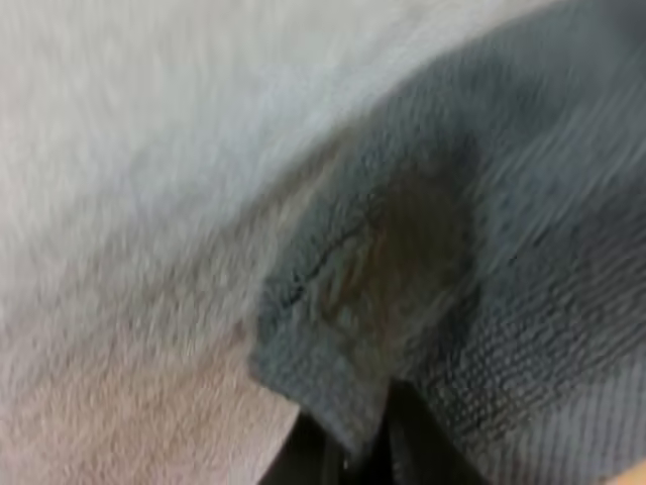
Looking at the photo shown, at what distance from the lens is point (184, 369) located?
334 mm

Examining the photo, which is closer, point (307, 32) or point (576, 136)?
point (576, 136)

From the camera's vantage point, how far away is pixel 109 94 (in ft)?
1.073

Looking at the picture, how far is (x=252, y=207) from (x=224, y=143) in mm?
37

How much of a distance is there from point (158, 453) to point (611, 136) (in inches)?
10.67

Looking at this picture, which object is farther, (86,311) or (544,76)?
(86,311)

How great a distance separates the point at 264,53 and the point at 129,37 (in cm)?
7.1

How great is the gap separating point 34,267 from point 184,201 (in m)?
0.086

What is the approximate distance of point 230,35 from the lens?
1.073 feet

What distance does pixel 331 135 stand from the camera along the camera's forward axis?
0.318m

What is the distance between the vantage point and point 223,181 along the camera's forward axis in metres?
0.329

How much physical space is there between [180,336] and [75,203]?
0.295 ft

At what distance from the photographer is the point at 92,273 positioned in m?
0.330

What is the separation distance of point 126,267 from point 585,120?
9.25 inches

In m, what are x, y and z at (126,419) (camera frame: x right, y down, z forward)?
(-0.113, 0.090, 0.335)

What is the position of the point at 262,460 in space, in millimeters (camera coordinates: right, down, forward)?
(-39, 112, 335)

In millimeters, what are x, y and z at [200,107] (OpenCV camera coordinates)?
(-72, -78, 328)

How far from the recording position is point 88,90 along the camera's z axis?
327 millimetres

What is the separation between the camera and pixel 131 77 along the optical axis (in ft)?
1.072

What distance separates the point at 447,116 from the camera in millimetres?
233

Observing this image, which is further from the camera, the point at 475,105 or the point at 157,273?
the point at 157,273
